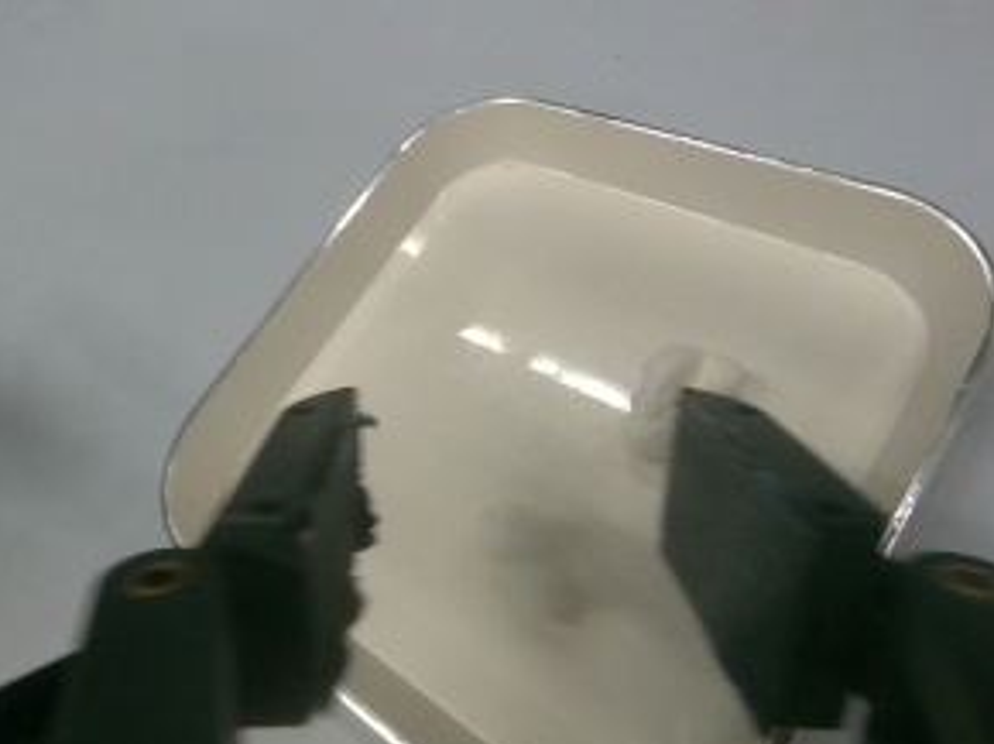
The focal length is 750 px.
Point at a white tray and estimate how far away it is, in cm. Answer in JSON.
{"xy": [567, 241], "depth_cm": 20.0}
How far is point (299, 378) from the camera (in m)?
0.207
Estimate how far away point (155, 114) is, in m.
0.294
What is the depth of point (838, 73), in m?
0.198
